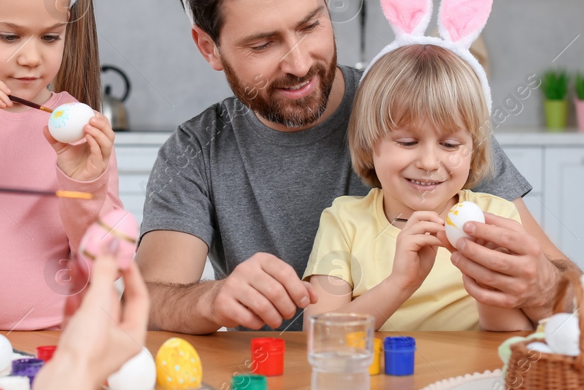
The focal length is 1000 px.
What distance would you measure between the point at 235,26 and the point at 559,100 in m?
2.31

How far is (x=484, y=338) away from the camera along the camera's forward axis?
1.46m

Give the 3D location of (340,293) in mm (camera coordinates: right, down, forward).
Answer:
(76, 158, 1635)

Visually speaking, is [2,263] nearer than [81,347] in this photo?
No

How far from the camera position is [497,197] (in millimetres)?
1857

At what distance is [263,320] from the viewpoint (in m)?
1.37

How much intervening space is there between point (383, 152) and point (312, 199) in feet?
0.80

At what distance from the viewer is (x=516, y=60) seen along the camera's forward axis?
4.03 m

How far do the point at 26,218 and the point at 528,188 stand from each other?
939mm

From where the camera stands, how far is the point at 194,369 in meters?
1.10

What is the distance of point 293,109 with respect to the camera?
72.3 inches

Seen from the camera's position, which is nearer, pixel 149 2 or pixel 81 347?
pixel 81 347

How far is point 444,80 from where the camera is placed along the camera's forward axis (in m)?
1.71

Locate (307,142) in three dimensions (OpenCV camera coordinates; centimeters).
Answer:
(3, -10, 193)

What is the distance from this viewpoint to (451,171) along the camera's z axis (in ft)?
5.63

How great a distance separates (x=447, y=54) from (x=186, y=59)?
7.65 ft

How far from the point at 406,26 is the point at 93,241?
1097 mm

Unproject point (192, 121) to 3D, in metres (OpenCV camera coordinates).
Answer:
(-0.20, -0.15, 2.00)

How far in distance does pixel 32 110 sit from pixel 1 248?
0.97 feet

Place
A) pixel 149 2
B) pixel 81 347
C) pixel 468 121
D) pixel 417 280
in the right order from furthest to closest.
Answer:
pixel 149 2, pixel 468 121, pixel 417 280, pixel 81 347

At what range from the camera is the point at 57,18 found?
172 centimetres

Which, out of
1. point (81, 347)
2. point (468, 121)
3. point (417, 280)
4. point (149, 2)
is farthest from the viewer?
point (149, 2)

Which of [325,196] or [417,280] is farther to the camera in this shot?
[325,196]
